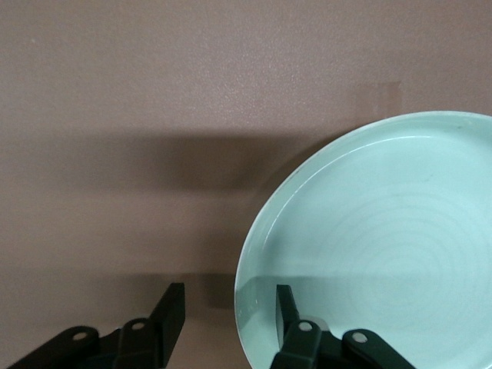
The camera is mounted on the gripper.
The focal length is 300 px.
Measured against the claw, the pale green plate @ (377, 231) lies right.
